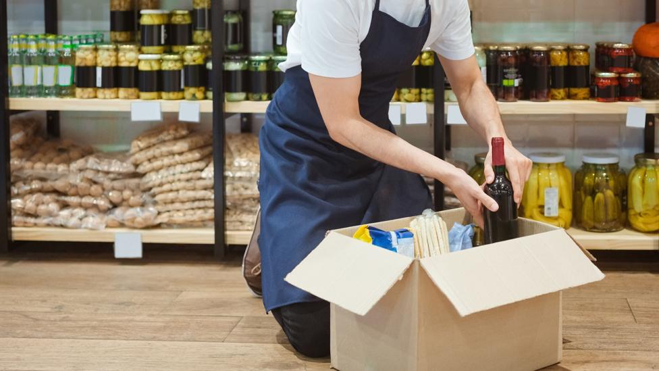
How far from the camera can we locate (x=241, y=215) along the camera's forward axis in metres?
3.43

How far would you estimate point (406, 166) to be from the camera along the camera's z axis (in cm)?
219

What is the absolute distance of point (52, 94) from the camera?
3.46 meters

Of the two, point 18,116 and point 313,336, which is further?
point 18,116

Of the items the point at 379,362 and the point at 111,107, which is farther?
the point at 111,107

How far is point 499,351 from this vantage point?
204 cm

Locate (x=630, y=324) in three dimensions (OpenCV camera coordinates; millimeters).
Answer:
(880, 404, 2609)

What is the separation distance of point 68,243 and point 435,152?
1.60 m

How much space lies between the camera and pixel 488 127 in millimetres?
2373

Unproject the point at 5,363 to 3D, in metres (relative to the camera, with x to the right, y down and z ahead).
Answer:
(-0.85, 0.47, 2.33)

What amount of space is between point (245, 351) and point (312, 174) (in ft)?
1.69

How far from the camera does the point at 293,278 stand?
204cm

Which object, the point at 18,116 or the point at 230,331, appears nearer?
the point at 230,331

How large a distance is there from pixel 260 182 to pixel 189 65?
91 centimetres

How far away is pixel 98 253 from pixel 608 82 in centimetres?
208

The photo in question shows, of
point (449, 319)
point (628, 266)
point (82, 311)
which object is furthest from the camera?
point (628, 266)

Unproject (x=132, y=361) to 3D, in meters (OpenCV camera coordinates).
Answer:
(-0.52, 0.46, 2.34)

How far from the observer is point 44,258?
352 cm

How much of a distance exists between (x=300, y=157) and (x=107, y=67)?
1.23 m

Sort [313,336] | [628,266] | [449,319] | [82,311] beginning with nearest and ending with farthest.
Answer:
1. [449,319]
2. [313,336]
3. [82,311]
4. [628,266]

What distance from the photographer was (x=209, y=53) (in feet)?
11.1

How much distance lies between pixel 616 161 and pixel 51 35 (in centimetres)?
221

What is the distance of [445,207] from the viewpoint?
3.41 m
